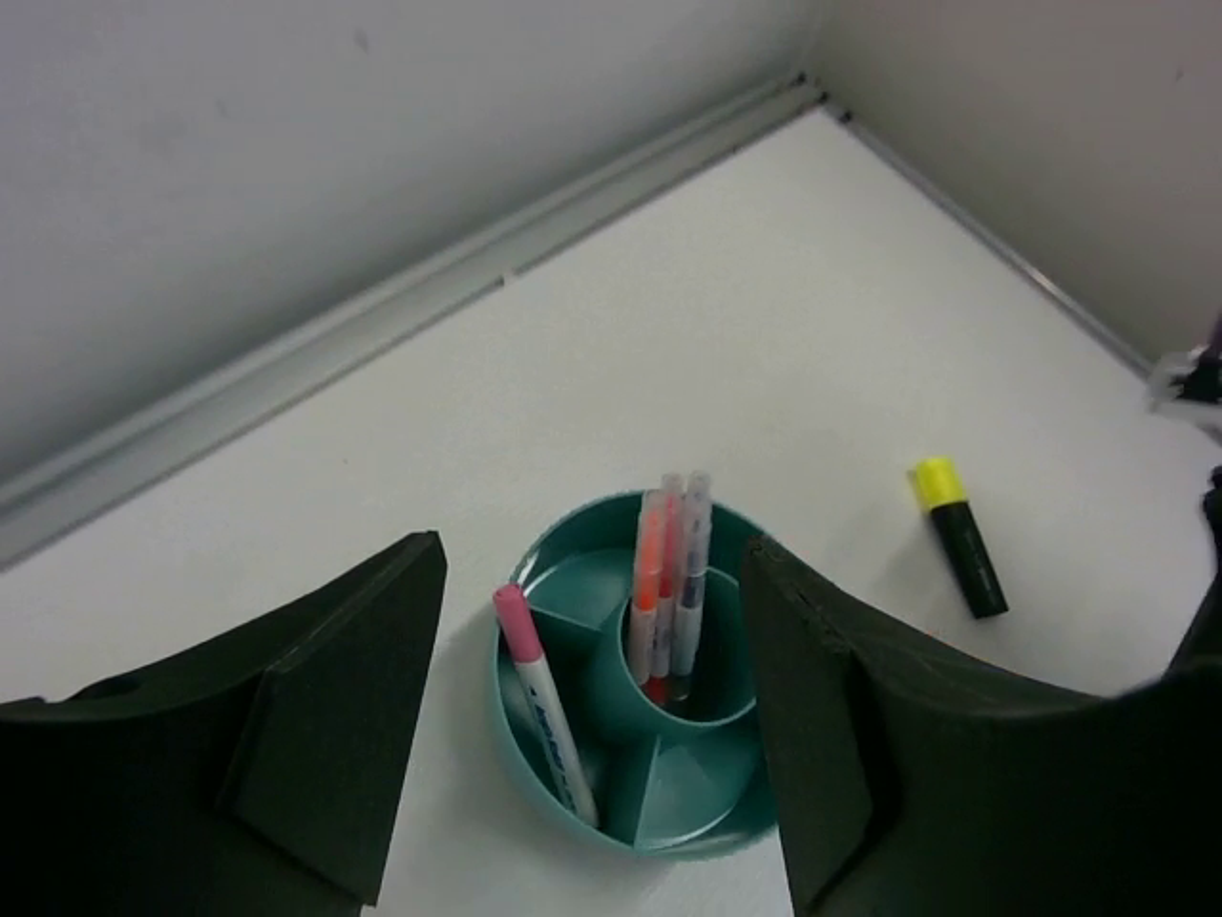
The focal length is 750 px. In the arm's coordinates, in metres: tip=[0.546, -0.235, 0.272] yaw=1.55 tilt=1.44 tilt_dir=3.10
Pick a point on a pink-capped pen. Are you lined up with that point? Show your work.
Pink-capped pen: pixel (541, 703)
Spot straight below the gripper: (514, 743)
Error right in the picture ≈ 0.009 m
Error up in the picture ≈ 0.012 m
Picture right, in the arm's axes = (cos(yaw), sin(yaw)) = (cos(1.55), sin(1.55)) = (0.021, 1.000)
Picture up, in the arm's axes = (-sin(yaw), cos(yaw)) = (-1.000, 0.021)
Move = error right × picture right + error up × picture up = 0.009 × (0.021, 1.000) + 0.012 × (-1.000, 0.021) = (-0.012, 0.009) m
Target = tip + move = (0.546, -0.235) + (-0.012, 0.009) = (0.534, -0.226) m
Distance to move = √((-0.012)² + 0.009²) = 0.015 m
Lined up (within 0.02 m)? 0.015 < 0.02, so yes
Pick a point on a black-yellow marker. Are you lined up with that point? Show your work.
Black-yellow marker: pixel (957, 535)
Spot straight below the gripper: (514, 743)
Error right in the picture ≈ 0.273 m
Error up in the picture ≈ 0.145 m
Picture right, in the arm's axes = (cos(yaw), sin(yaw)) = (cos(1.55), sin(1.55)) = (0.021, 1.000)
Picture up, in the arm's axes = (-sin(yaw), cos(yaw)) = (-1.000, 0.021)
Move = error right × picture right + error up × picture up = 0.273 × (0.021, 1.000) + 0.145 × (-1.000, 0.021) = (-0.139, 0.276) m
Target = tip + move = (0.546, -0.235) + (-0.139, 0.276) = (0.407, 0.041) m
Distance to move = √((-0.139)² + 0.276²) = 0.309 m
Lined up (within 0.02 m)? 0.309 ≥ 0.02, so no
